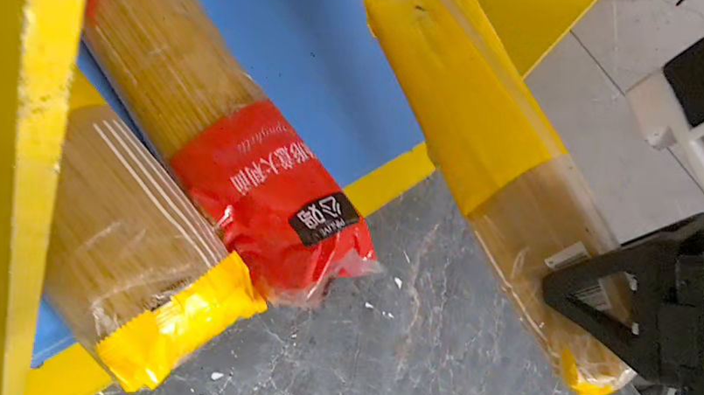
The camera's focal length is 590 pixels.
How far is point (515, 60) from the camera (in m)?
0.578
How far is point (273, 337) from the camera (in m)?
0.490
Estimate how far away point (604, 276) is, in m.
0.308
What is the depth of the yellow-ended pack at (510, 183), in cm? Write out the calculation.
Real span ≈ 7.0 cm
Edges: (460, 212), (567, 152)
Span in pixels = √((567 - 460)² + (212 - 152)²) = 123 px
Distance from the camera = focal length · real span / span in pixels = 590 · 7.0 / 123 = 33.6 cm
